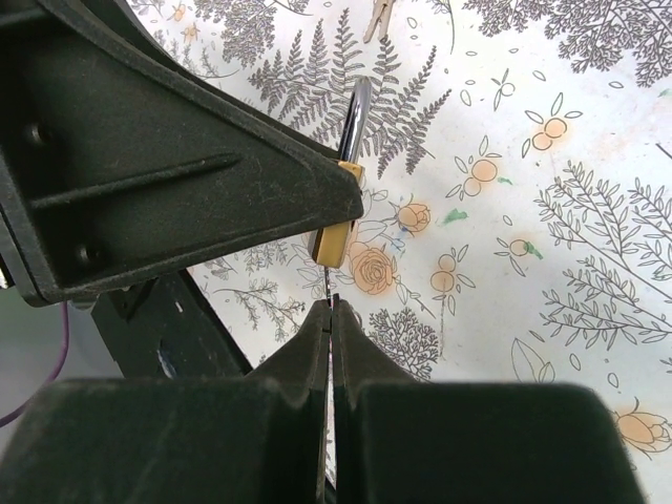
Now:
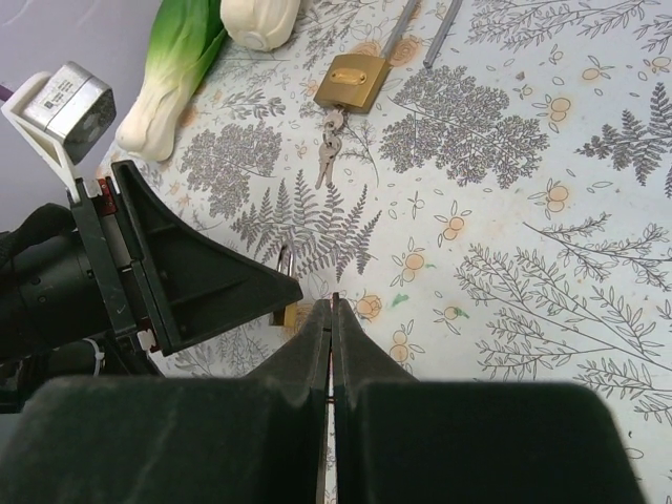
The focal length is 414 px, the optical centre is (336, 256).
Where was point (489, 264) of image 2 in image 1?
[589, 194]
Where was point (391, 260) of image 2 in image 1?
[452, 163]
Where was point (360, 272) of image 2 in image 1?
[409, 171]
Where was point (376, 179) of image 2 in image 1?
[451, 40]
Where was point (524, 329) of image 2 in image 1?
[613, 288]
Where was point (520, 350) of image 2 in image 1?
[599, 312]
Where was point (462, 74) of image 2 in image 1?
out of view
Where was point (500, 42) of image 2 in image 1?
out of view
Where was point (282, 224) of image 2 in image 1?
[315, 86]
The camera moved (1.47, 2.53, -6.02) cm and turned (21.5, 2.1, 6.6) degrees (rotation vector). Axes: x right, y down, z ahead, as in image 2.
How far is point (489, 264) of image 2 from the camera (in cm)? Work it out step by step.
In image 1: (589, 194)
Lens distortion: small
Without the rotation = (589, 194) rotated by (-21.5, -2.1, -6.6) degrees = (569, 323)
Disparity in x = 569 - 489 = 80 px
Pixels from centre = 569 - 336 = 233 px
Depth = (focal length × move right - pixels from centre × move ahead) / disparity = (414 × 1.47 - 233 × (-6.02)) / 80 = (608.58 - (-1402.66)) / 80 = 2011.24 / 80 = 25.1 cm
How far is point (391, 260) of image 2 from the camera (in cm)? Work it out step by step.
In image 1: (452, 163)
Lens distortion: small
Without the rotation = (452, 163) rotated by (-21.5, -2.1, -6.6) degrees = (432, 309)
Disparity in y = 309 - 260 = 49 px
Pixels from centre = 309 - 256 = 53 px
Depth = (focal length × move down - pixels from centre × move ahead) / disparity = (414 × 2.53 - 53 × (-6.02)) / 49 = (1047.42 - (-319.06)) / 49 = 1366.48 / 49 = 27.9 cm
